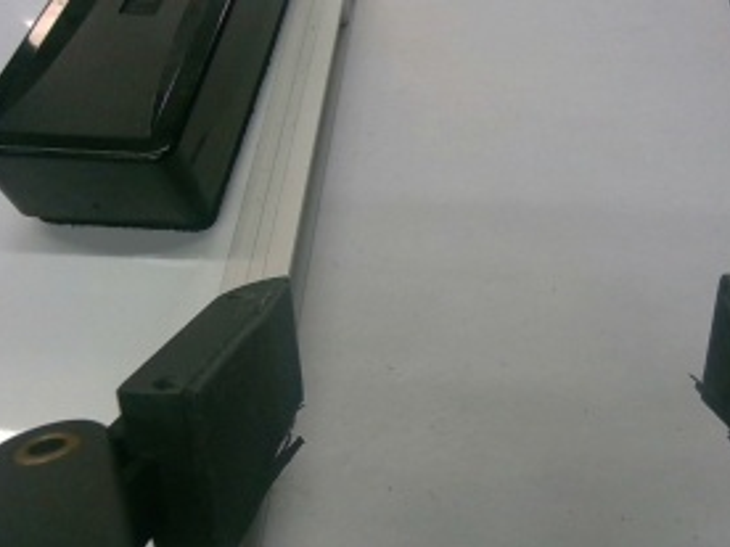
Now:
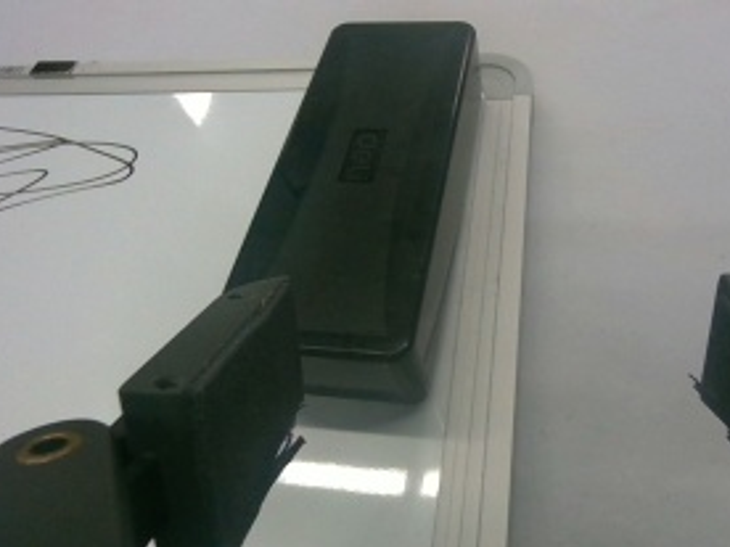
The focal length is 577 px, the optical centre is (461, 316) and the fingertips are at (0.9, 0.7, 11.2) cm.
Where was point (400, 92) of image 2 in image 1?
out of view
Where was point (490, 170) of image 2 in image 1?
[298, 30]
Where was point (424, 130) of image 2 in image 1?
out of view
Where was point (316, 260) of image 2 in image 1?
[83, 77]
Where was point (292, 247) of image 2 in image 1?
[60, 67]
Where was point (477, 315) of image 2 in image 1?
[267, 152]
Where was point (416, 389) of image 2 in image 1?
[193, 208]
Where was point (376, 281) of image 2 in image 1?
[144, 94]
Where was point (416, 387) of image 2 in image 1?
[192, 204]
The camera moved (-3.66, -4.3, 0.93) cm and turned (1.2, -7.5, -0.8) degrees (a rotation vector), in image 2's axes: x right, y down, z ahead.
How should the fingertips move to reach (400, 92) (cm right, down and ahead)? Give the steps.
In image 1: out of view, so can't triangulate
Estimated depth ~ 17.4 cm
Right of the camera = (x - centre x) * depth / focal length = (400 - 461) * 17.4 / 577 = -1.8 cm
Down from the camera = (y - centre y) * depth / focal length = (92 - 316) * 17.4 / 577 = -6.8 cm
From the fingertips = (right, down, depth) - fingertips = (-1.8, -6.8, 17.4) - (0.9, 0.7, 11.2) = (-2.7, -7.5, 6.2) cm
Between the fingers? no
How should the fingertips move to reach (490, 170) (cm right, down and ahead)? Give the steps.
In image 1: (298, 30)
Lens distortion: small
Without the rotation = (298, 30) rotated by (-1.2, 7.5, 0.8) degrees = (382, 51)
Shift in y = 51 - 170 = -119 px
Pixels from centre = 51 - 316 = -265 px
Depth = (focal length * move down - pixels from centre * move ahead) / shift = (577 * (-4.3) - (-265) * 0.93) / (-119) = (-2481.1 - (-246.45)) / (-119) = -2234.65 / (-119) = 18.8 cm
Right of the camera = (x - centre x) * depth / focal length = (490 - 461) * 18.8 / 577 = 0.9 cm
Down from the camera = (y - centre y) * depth / focal length = (170 - 316) * 18.8 / 577 = -4.8 cm
From the fingertips = (right, down, depth) - fingertips = (0.9, -4.8, 18.8) - (0.9, 0.7, 11.2) = (0.0, -5.5, 7.6) cm
Between the fingers? no
